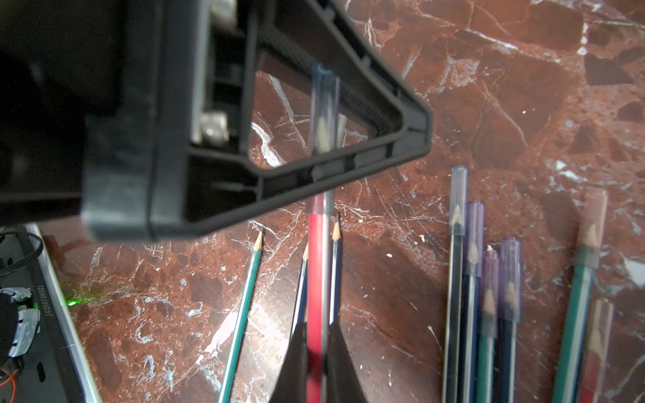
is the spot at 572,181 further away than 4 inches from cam Yes.
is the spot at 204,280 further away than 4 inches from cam Yes.
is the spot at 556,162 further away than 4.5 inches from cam Yes.
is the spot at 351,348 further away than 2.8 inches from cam Yes.
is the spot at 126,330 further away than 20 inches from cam No.
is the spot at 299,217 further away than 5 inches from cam Yes.
